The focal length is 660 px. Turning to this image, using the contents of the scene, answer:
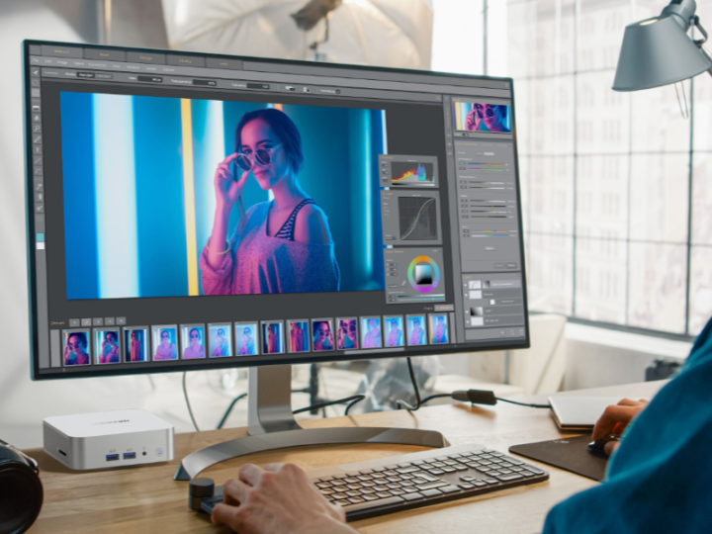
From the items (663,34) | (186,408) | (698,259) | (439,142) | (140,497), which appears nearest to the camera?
(140,497)

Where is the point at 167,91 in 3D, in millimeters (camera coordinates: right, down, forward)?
(-257, -239, 896)

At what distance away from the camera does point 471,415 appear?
1181 mm

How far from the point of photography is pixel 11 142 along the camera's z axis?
5.80 ft

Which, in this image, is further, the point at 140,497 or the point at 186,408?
the point at 186,408

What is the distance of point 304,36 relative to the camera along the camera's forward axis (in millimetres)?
2467

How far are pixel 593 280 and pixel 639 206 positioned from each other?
0.54m

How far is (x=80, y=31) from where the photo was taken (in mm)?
1912

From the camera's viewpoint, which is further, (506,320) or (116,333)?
(506,320)

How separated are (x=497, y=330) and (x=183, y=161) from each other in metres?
0.55

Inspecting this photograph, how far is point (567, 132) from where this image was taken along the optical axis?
4141mm

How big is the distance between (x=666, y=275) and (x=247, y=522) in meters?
3.45

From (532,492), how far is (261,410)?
0.42 m

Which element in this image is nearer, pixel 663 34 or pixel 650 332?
pixel 663 34

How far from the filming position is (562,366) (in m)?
4.01

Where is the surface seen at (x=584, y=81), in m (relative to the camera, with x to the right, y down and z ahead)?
(1.40, -1.14, 4.03)

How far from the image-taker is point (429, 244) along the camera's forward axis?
40.1 inches

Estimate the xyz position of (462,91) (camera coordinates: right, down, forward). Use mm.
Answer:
(172, -284, 1062)

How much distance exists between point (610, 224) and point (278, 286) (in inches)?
133

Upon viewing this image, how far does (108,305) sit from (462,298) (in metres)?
0.52

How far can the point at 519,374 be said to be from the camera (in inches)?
154

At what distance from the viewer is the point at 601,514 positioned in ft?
1.25

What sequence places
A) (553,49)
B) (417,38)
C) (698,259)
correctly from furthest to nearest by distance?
(553,49) > (698,259) > (417,38)
